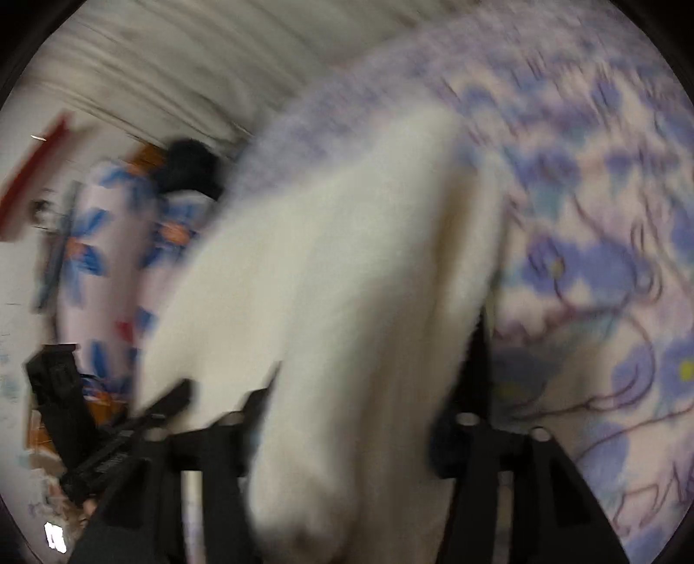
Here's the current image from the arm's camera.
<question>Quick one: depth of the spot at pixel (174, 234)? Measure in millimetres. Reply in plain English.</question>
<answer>Seen from the camera, the spot at pixel (174, 234) lies at a depth of 590 millimetres.</answer>
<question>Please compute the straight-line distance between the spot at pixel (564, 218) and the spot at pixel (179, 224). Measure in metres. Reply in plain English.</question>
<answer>The spot at pixel (564, 218) and the spot at pixel (179, 224) sit about 0.788 metres from each other.</answer>
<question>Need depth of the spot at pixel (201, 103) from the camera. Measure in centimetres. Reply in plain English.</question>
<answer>The spot at pixel (201, 103) is at a depth of 73.7 centimetres.</answer>
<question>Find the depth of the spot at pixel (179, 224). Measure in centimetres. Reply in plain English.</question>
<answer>In camera coordinates, the spot at pixel (179, 224) has a depth of 60.6 centimetres.</answer>
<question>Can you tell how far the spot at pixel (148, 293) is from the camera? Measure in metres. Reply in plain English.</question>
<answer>The camera sees the spot at pixel (148, 293) at a depth of 0.523 metres.</answer>
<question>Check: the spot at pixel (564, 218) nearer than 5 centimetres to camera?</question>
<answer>Nope.</answer>
